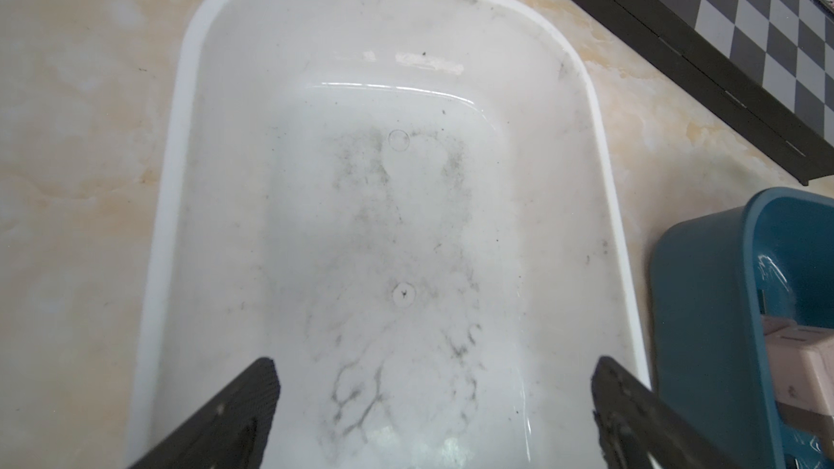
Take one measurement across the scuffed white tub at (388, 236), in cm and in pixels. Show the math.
Physical span ~ 16.4 cm
Edges: (158, 205), (627, 262)
Span in the image = sqrt((627 - 158)**2 + (262 - 205)**2) = 472 px
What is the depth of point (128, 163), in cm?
14.4
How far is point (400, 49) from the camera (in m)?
0.173
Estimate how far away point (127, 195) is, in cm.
14.1
